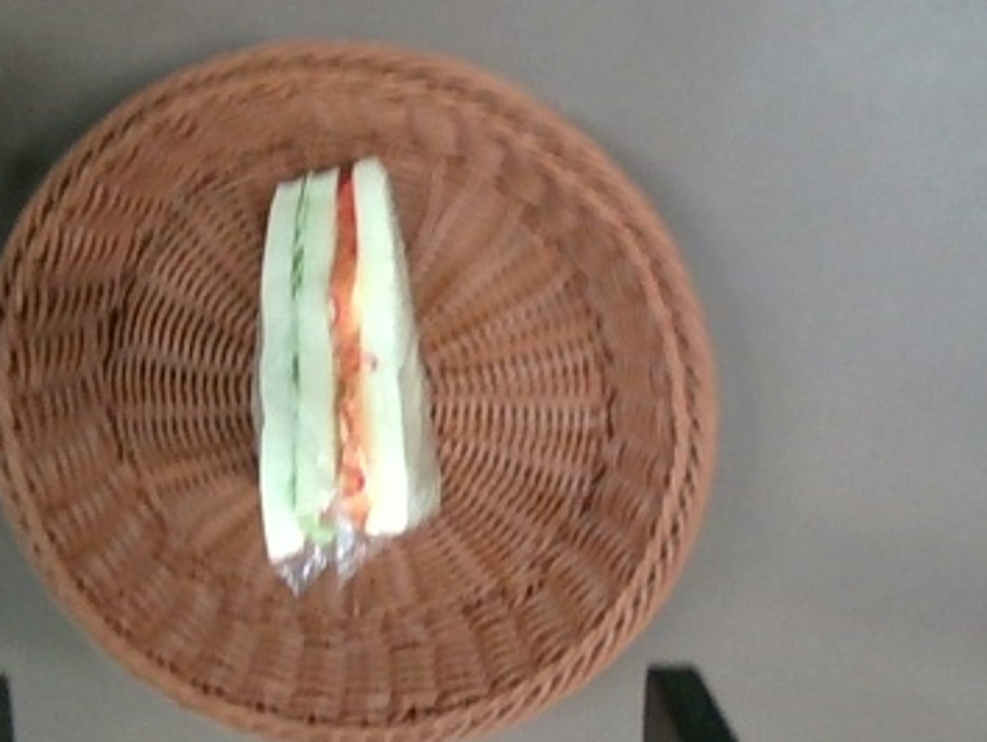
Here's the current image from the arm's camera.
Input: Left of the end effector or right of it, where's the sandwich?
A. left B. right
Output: A.
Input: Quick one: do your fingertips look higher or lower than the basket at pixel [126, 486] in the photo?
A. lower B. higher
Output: A.
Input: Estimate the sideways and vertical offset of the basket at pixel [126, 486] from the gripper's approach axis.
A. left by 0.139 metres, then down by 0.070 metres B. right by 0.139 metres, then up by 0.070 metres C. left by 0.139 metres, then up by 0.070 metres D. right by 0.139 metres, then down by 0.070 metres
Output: A.
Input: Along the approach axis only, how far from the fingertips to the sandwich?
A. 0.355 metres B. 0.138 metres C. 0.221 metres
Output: C.
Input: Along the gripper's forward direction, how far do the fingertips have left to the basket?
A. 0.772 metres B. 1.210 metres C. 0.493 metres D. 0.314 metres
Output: D.
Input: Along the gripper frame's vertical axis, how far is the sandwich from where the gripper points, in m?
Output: up by 0.007 metres
